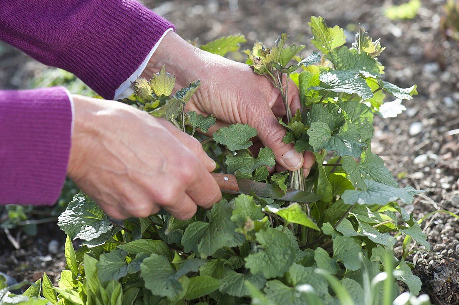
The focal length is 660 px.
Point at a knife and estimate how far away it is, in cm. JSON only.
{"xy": [261, 189], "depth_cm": 72.5}
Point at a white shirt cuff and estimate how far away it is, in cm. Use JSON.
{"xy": [126, 84], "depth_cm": 80.5}
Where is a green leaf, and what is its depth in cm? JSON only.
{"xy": [376, 194], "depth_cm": 64.4}
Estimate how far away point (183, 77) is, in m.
0.787
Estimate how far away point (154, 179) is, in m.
0.633
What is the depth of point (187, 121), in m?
0.724
